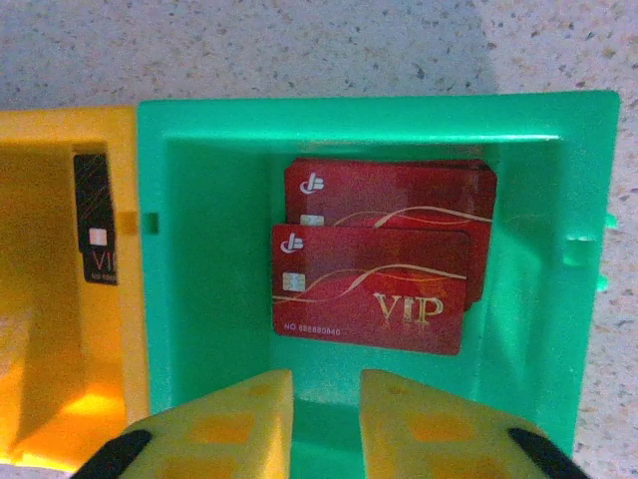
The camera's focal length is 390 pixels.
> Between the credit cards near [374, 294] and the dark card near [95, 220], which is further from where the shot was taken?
The dark card, by depth.
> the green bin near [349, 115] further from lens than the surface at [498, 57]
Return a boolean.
False
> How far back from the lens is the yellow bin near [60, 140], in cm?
12.1cm from the camera.
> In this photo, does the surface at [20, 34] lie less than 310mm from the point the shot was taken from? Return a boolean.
True
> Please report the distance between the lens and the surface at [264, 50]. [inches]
About 7.0in.
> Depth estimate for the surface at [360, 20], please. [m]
0.164m or so.
